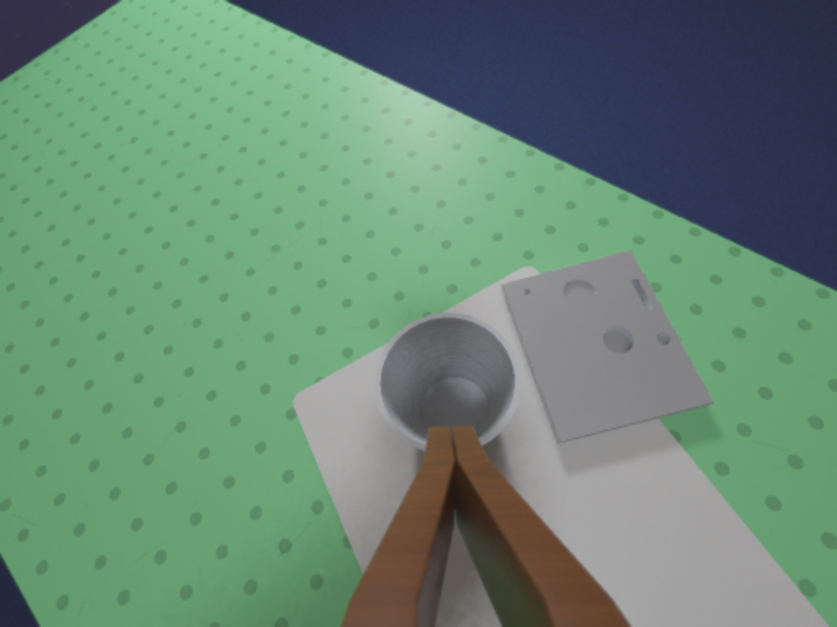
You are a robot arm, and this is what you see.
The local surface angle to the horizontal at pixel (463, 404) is 0°.
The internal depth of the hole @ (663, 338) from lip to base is 0.2 inches.
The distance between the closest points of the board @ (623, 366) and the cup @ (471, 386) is 1.2 inches.
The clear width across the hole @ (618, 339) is 0.8 inches.
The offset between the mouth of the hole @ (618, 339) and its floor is 0.3 inches.
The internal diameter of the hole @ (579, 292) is 0.9 inches.
